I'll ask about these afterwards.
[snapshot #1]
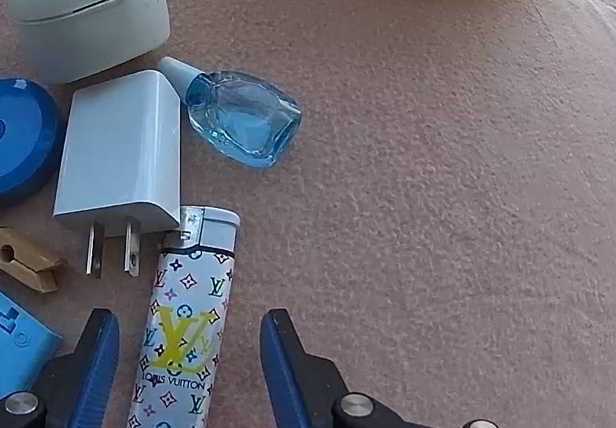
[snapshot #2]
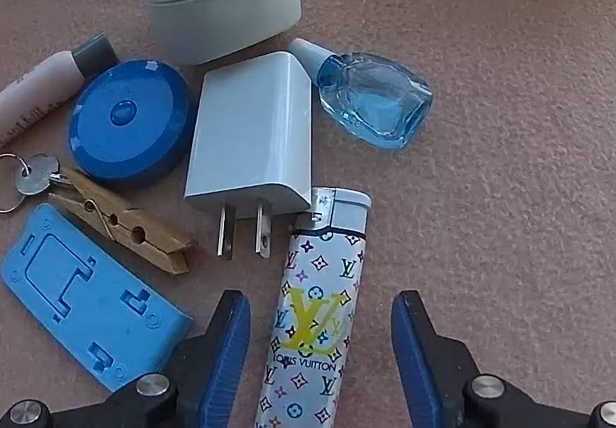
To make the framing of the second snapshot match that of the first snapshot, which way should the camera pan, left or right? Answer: right
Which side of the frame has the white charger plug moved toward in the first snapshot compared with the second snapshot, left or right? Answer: left
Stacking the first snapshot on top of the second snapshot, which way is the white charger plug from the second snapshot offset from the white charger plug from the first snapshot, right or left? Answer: right
